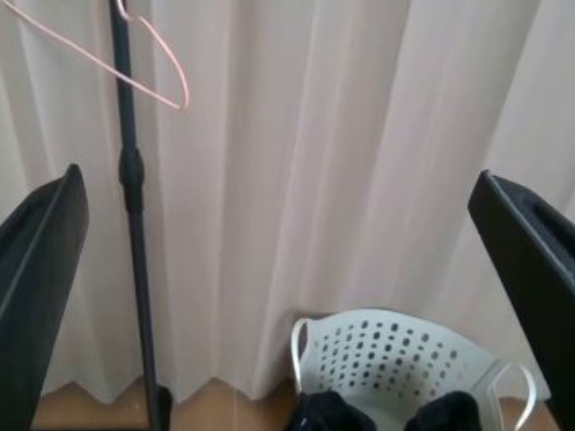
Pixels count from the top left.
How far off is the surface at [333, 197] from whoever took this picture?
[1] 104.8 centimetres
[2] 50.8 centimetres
1
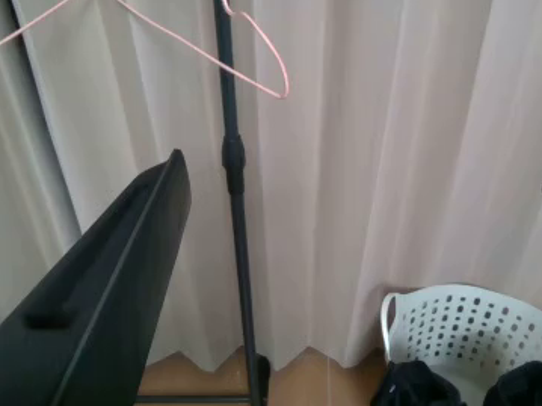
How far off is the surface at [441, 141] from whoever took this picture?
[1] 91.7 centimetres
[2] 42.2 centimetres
1
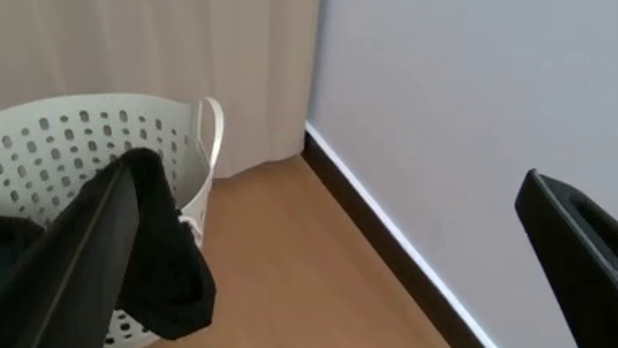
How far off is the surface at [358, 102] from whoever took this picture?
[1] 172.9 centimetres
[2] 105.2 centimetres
2
